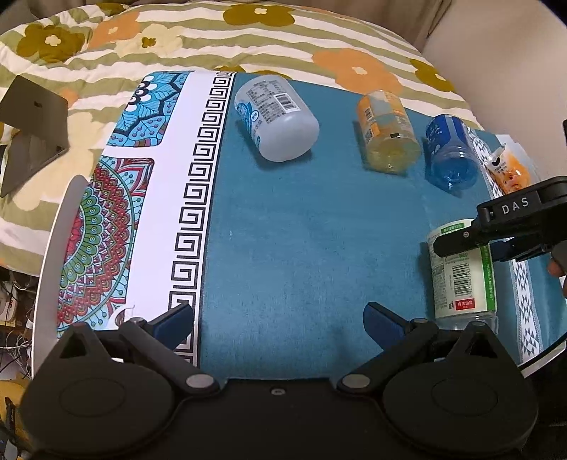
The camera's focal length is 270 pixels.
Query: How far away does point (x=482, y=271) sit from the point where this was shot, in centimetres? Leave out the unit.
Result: 17.1
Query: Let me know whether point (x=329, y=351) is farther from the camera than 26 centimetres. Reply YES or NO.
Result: NO
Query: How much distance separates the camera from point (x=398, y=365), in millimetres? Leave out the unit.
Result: 66
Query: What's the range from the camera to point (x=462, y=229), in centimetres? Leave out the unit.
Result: 17.1
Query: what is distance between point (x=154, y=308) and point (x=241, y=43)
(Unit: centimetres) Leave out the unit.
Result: 79.2
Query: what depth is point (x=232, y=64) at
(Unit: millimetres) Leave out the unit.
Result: 582
